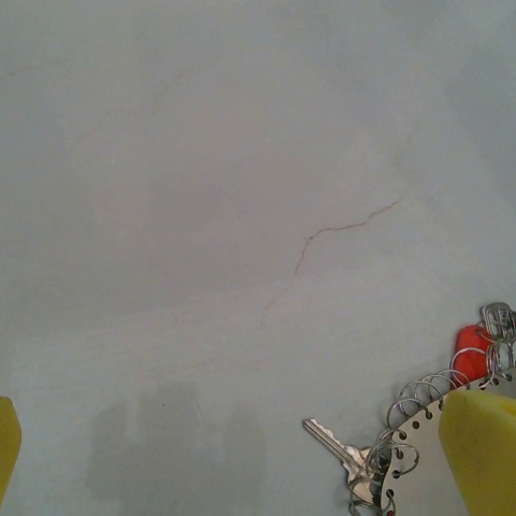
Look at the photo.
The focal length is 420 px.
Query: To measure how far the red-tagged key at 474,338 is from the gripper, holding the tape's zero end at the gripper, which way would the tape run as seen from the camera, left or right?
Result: right
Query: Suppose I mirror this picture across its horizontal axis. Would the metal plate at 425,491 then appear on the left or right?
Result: right
